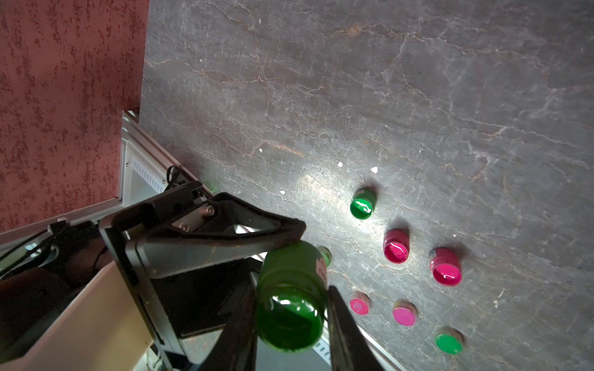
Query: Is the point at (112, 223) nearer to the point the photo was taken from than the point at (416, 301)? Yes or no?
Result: yes
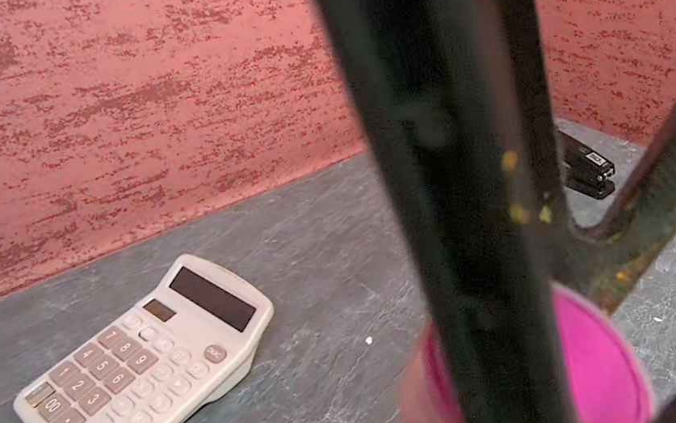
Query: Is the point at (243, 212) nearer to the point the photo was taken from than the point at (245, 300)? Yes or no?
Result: no
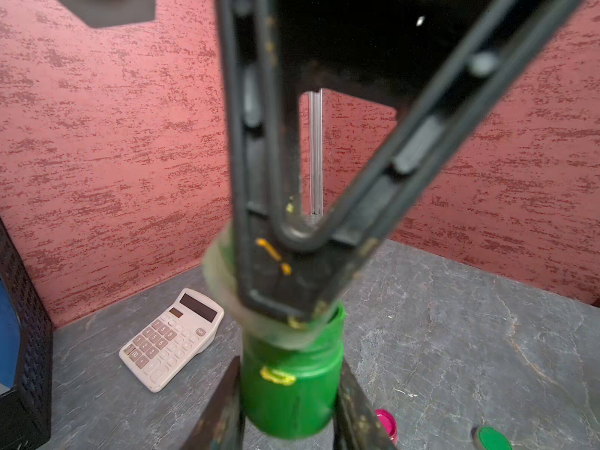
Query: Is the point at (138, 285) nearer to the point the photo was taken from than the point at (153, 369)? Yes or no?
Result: no
